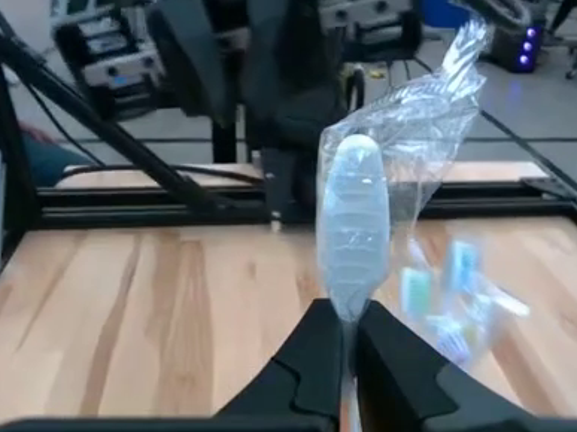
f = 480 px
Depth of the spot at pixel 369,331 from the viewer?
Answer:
3.4 inches.
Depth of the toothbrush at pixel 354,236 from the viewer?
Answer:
3.7 inches.
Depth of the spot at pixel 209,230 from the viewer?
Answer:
24.3 inches.
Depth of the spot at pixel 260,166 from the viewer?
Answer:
29.9 inches.
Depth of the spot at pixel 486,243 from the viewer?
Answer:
24.3 inches.
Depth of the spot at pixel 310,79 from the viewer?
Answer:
9.5 inches.
